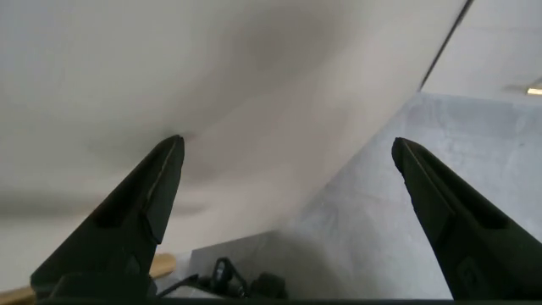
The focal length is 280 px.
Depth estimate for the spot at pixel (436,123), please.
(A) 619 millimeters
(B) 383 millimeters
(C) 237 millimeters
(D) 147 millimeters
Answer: A
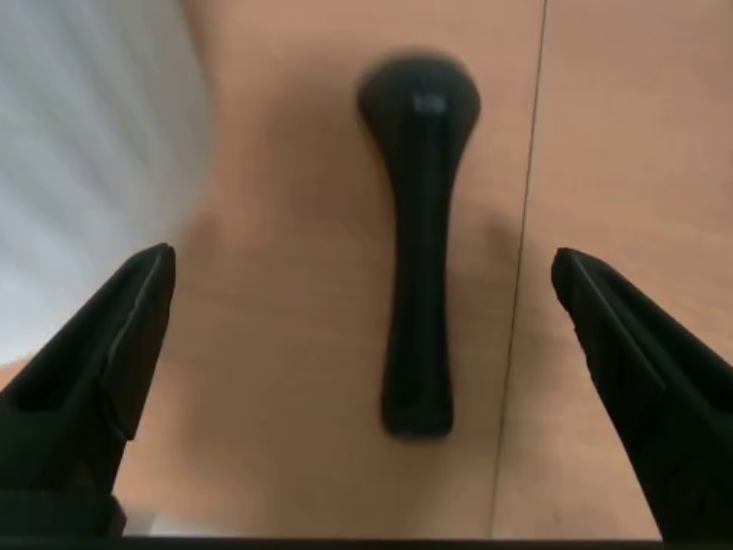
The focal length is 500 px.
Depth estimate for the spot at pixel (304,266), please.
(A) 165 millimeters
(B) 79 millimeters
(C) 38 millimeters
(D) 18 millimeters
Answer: A
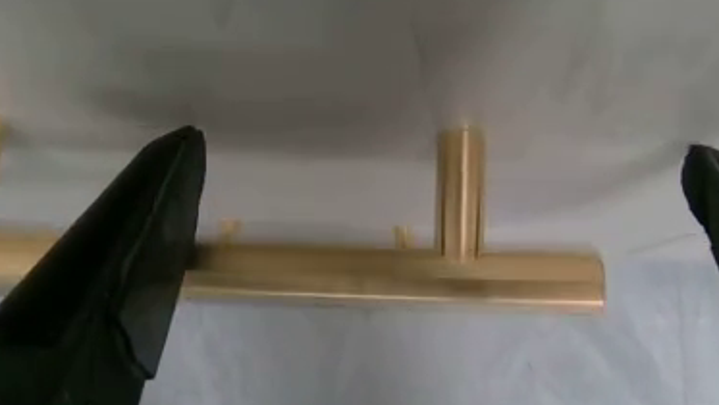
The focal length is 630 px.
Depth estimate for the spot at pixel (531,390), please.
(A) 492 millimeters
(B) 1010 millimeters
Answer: A
